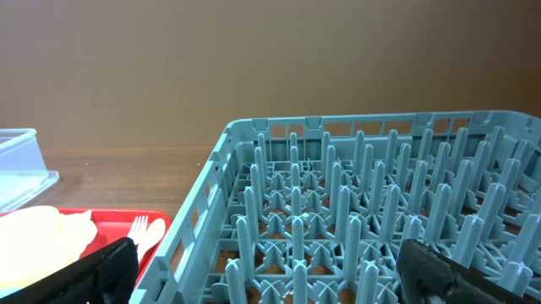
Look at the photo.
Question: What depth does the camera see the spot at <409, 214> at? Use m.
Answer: About 0.376 metres.

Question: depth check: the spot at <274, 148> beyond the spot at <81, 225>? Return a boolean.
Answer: True

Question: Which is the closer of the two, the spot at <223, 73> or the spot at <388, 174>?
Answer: The spot at <388, 174>.

